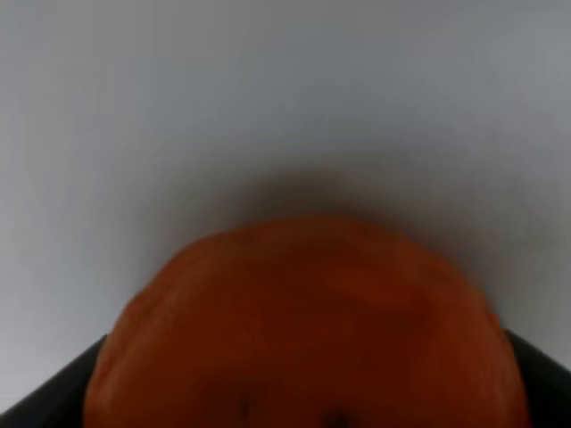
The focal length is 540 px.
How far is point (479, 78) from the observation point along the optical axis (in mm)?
116

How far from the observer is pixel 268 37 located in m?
0.117

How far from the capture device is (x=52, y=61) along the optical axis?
12.0cm

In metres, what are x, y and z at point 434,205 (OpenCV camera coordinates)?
(0.035, -0.001, 0.126)

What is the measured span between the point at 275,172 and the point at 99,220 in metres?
0.046

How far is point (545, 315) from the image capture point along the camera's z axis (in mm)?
134

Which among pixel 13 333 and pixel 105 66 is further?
pixel 13 333

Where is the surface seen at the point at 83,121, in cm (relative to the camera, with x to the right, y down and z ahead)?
(-4.6, -2.0, 12.4)

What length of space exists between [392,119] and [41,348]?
111 millimetres

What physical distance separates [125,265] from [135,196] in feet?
0.062

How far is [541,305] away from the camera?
133 millimetres

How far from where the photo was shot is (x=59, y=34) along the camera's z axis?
0.384ft

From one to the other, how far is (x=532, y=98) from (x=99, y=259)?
0.354 feet

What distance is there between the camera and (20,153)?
0.420 ft

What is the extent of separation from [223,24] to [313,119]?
0.028m

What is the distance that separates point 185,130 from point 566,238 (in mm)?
91

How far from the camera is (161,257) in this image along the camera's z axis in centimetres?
13.6

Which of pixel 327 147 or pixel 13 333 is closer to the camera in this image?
pixel 327 147

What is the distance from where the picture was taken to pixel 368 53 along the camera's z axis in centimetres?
11.6

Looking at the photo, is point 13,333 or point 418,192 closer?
point 418,192

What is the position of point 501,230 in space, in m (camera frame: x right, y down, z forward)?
(0.050, 0.005, 0.127)
